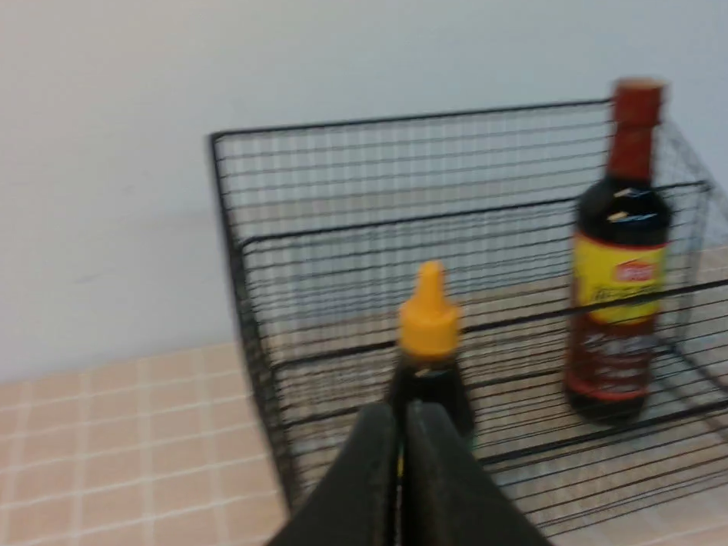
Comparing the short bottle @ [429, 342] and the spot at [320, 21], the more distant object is the spot at [320, 21].
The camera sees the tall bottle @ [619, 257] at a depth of 44.4 centimetres.
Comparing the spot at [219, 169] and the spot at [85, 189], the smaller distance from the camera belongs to the spot at [219, 169].
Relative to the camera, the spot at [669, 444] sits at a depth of 52.9 centimetres.
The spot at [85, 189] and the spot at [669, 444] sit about 50.6 centimetres from each other.
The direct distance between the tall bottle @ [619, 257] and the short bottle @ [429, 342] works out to 16.9 centimetres.
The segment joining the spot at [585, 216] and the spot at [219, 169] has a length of 24.7 centimetres.
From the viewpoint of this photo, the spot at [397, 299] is 71.7 centimetres away.
